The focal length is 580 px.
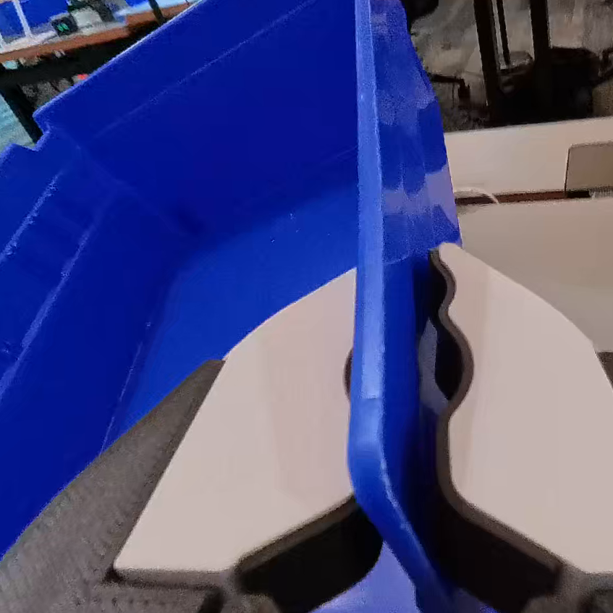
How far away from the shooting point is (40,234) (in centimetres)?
31.1

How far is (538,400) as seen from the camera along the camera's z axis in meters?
0.082

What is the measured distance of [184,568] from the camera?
68 mm

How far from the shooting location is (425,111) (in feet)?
0.753

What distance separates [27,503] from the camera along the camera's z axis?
25.8cm

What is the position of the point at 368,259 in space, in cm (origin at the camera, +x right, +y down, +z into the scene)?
(1.2, -0.9, 10.2)

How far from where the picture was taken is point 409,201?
136 millimetres

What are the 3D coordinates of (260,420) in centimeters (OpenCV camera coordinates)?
(-0.5, 1.6, 8.6)

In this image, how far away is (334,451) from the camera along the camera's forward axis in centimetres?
7.9

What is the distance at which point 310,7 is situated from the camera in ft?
0.948

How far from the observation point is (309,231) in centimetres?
30.2

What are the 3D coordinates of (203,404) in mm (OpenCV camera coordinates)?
(-13, 14, 90)
